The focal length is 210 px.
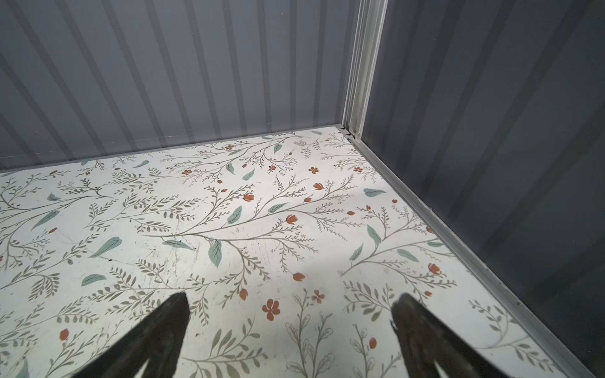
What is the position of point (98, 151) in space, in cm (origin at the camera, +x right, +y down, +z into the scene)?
(-38.5, -6.2, 42.3)

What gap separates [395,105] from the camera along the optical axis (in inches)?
15.19

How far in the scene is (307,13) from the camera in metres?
0.377

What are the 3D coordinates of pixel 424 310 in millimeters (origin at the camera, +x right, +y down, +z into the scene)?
(50, 44, 80)

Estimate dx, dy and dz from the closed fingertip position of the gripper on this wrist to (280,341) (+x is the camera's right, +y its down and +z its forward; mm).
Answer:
(-8, 74, 84)

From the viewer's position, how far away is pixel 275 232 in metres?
0.262

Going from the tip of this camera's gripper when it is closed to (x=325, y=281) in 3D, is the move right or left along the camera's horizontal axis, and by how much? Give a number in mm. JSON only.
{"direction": "right", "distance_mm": 36}

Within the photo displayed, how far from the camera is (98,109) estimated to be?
0.383 metres

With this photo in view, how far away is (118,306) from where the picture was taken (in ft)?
0.659

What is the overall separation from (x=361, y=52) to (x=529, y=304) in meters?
0.434

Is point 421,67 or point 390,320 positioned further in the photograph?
point 421,67

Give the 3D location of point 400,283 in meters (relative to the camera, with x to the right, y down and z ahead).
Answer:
(0.110, 0.094, 0.213)

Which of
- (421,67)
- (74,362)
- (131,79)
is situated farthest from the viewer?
(131,79)

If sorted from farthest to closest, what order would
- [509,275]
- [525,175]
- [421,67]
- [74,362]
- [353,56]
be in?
[353,56] > [421,67] > [509,275] > [525,175] > [74,362]

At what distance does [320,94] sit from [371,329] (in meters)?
0.419

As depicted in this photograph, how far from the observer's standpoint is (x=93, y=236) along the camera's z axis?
26.1 cm

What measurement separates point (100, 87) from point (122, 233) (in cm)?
26.6

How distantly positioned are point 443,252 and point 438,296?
0.055 meters

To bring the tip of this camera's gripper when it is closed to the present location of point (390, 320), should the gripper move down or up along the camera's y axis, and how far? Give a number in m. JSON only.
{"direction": "down", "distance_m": 0.063}

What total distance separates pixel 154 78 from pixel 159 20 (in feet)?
0.283

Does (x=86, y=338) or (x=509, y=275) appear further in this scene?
(x=509, y=275)

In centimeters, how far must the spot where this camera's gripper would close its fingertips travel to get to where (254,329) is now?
11.8

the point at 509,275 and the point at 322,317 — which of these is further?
the point at 509,275

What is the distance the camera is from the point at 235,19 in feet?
1.170

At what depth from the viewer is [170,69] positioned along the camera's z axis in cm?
37.5

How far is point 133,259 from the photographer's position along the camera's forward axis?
0.775 ft

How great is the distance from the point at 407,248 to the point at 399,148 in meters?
0.213
